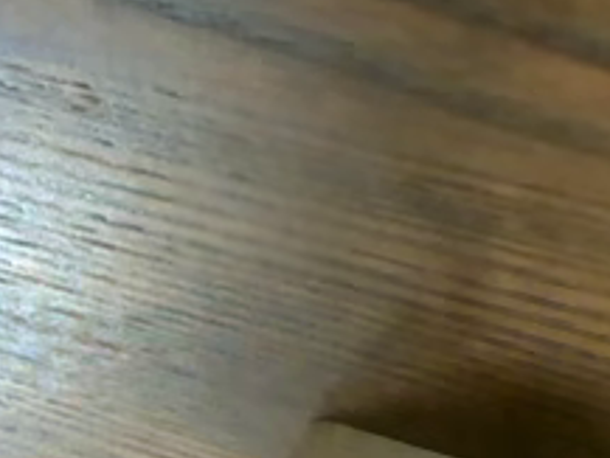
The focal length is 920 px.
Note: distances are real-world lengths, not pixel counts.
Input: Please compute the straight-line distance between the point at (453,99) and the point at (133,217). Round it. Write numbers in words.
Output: Two inches.
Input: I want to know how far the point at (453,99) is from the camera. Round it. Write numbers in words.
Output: Four inches.
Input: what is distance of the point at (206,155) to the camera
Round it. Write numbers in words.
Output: Five inches.
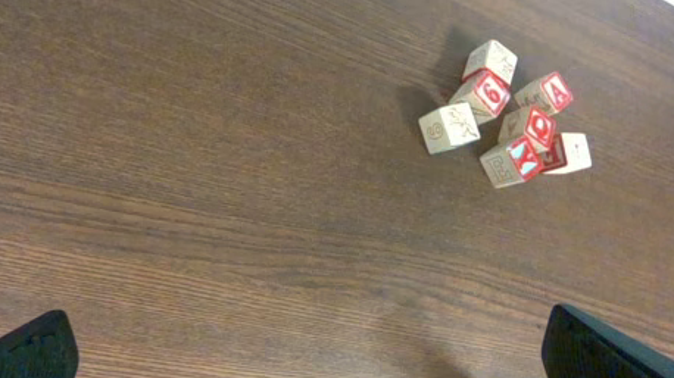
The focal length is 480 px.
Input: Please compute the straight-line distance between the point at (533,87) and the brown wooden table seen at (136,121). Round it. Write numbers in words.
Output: Thirteen inches.
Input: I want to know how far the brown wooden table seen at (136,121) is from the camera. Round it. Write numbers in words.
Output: Twelve inches.
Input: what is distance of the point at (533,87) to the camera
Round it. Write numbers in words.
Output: Seventeen inches.
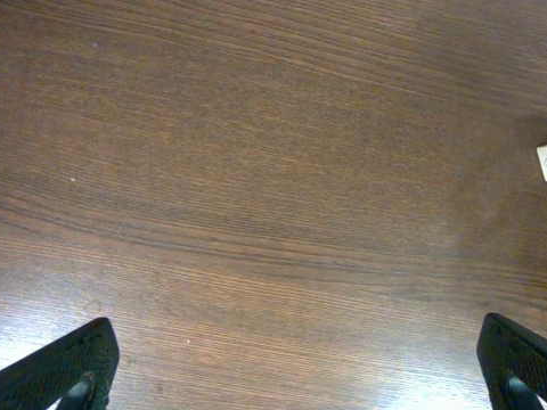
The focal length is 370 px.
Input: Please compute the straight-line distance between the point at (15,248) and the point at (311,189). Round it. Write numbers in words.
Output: Ten inches.
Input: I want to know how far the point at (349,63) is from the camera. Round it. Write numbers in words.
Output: Twelve inches.
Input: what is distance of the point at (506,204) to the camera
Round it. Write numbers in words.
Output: Twelve inches.
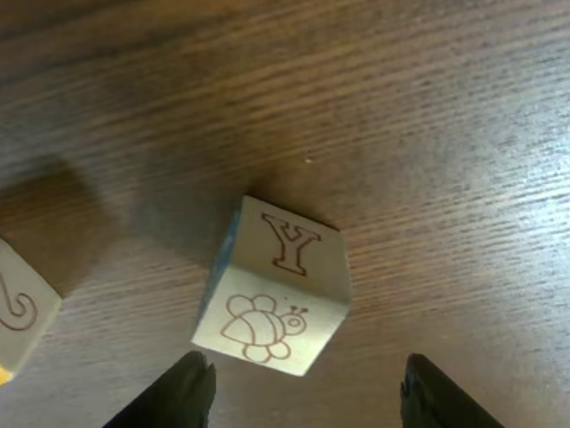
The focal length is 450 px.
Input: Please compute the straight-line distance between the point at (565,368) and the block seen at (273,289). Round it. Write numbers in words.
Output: Five inches.
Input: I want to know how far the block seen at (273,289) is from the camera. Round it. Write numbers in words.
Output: Four inches.
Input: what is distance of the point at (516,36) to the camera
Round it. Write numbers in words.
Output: Four inches.
